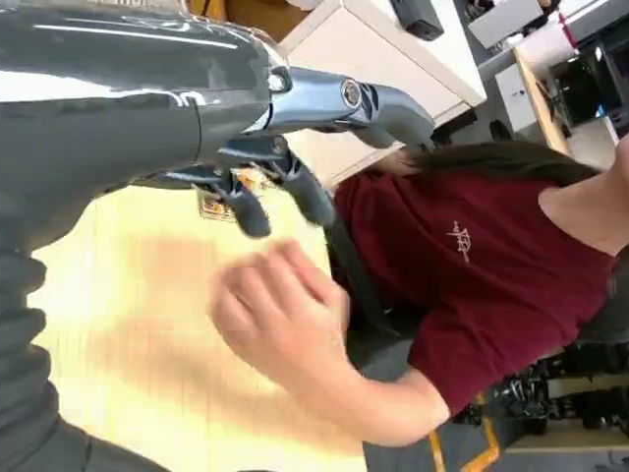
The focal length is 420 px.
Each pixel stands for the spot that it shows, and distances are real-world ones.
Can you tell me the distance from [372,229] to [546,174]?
1.014ft

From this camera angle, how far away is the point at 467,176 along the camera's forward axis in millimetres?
732

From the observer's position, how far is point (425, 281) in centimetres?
66.0

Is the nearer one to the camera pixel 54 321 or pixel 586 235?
pixel 54 321

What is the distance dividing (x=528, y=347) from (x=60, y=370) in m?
0.518

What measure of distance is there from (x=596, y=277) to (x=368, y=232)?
1.161 feet

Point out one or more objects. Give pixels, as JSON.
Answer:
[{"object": "card", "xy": [217, 206]}]

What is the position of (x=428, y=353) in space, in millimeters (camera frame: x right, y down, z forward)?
(147, 150, 532)

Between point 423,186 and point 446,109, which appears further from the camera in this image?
point 423,186

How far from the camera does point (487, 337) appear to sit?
1.755 ft

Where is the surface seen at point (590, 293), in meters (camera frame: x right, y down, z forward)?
(0.383, 0.080, 0.566)

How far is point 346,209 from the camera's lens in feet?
2.614

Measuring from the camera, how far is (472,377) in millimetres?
513

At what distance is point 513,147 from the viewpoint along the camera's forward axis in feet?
2.490

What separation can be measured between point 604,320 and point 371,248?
0.370 meters

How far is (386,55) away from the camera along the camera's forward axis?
34.5 cm

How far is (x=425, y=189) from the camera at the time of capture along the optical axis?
74.9 centimetres
